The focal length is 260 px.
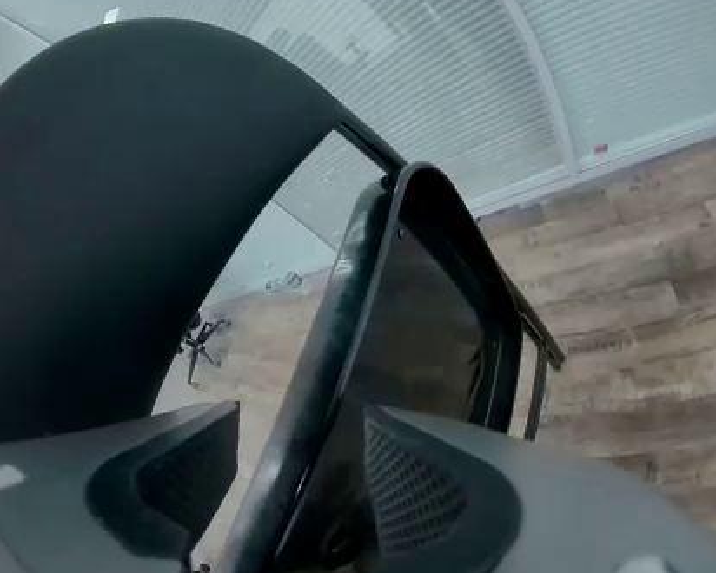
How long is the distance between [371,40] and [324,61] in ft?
0.51

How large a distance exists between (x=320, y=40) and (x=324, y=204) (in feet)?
2.32

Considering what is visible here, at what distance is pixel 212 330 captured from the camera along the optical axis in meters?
2.42

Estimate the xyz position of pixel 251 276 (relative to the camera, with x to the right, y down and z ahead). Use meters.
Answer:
(-0.863, -0.077, 2.005)

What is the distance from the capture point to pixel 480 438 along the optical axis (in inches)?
2.52

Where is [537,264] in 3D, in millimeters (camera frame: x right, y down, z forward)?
(619, -69, 850)

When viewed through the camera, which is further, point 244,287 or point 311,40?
point 244,287

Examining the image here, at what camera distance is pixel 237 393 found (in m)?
1.71

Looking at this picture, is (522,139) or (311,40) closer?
(311,40)

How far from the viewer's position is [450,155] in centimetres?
90.9

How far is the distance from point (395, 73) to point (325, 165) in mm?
452

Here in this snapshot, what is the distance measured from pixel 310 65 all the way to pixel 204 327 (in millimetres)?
2649

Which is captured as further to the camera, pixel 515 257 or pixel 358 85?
pixel 515 257

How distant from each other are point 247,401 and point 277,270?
959 millimetres

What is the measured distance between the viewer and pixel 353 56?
0.64 metres

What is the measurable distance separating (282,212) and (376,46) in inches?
34.84

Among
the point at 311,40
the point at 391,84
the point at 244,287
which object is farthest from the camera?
the point at 244,287

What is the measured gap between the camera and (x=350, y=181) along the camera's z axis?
1084 millimetres

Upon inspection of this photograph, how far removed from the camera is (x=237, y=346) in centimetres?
201.4

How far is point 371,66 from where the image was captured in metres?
0.66

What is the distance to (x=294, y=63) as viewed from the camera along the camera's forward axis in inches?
25.80

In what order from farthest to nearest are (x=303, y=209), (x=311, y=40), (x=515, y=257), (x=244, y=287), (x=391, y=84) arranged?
(x=244, y=287), (x=303, y=209), (x=515, y=257), (x=391, y=84), (x=311, y=40)

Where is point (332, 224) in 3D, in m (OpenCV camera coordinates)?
(-0.126, -0.322, 1.343)
